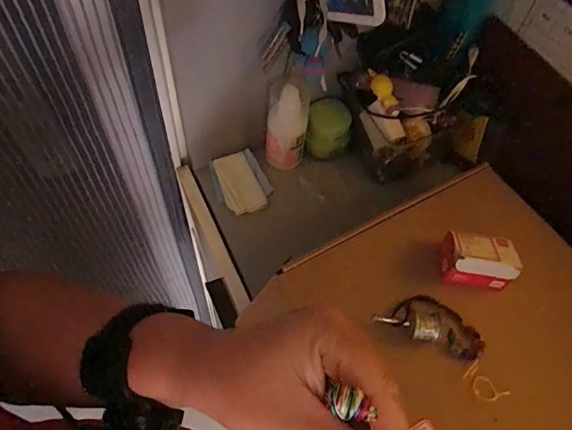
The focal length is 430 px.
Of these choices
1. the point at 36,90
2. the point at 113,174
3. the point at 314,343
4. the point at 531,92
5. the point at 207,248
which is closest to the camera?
the point at 314,343

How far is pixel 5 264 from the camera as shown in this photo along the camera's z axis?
1.694 feet

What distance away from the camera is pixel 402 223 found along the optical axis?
1.665 ft

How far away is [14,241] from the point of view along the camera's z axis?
0.511m

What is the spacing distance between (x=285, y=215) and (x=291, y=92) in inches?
6.58

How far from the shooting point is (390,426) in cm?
17.9

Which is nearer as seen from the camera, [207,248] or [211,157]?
[211,157]

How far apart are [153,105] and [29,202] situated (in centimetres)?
18.6

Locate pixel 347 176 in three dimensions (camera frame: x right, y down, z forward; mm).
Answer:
(76, -48, 536)

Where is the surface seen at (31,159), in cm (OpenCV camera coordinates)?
(-27.4, -6.0, 46.2)

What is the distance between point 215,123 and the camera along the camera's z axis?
19.80 inches

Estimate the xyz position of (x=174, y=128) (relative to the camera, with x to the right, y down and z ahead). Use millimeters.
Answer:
(-131, -101, 500)

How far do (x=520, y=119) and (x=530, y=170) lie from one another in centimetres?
6.0

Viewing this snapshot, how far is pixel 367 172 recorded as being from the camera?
52.9cm

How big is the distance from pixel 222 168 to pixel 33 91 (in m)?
0.209

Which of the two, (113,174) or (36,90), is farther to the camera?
(113,174)

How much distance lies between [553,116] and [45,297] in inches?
25.22

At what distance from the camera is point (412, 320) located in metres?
0.342

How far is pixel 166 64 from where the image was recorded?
0.431m

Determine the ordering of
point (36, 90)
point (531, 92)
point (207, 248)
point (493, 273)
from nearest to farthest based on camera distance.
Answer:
1. point (493, 273)
2. point (36, 90)
3. point (531, 92)
4. point (207, 248)

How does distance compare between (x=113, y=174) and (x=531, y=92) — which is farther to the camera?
(x=113, y=174)

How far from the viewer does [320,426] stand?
19.1 centimetres

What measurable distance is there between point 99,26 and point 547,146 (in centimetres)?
46.6
